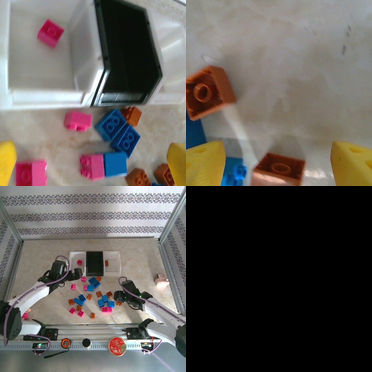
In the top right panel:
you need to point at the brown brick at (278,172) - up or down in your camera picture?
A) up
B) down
B

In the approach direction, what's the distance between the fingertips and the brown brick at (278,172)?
1.5 centimetres.

